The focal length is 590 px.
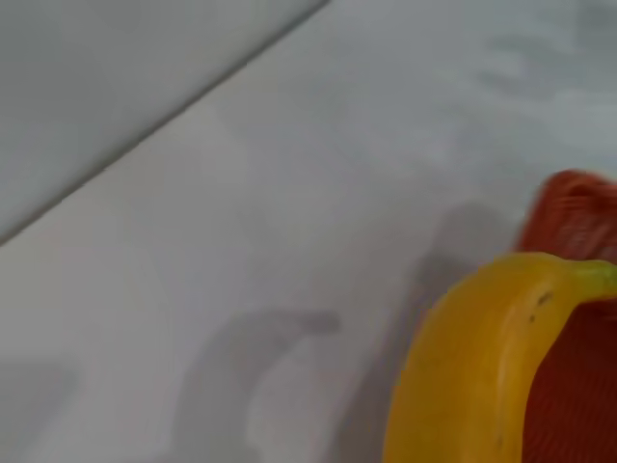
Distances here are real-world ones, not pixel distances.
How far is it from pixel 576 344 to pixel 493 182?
0.515 feet

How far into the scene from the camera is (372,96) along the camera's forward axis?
1.847ft

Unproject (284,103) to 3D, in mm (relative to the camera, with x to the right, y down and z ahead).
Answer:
(-16, -122, 549)

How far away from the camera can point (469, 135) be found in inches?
21.59

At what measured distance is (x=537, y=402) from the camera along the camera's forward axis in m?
0.405

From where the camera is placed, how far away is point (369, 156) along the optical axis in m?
0.520

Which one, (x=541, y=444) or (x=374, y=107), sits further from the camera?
(x=374, y=107)

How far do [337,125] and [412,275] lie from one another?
0.532 feet

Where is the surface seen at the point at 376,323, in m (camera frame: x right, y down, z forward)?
(0.055, 0.066, 0.434)

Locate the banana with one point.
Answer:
(471, 367)

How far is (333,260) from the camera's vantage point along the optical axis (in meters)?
0.458

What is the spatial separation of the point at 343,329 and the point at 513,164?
9.21 inches

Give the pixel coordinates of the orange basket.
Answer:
(573, 317)

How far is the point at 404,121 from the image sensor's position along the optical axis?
549mm

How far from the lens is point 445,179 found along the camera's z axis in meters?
0.516

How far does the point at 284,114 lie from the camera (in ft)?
1.774

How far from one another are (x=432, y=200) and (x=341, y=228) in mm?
86
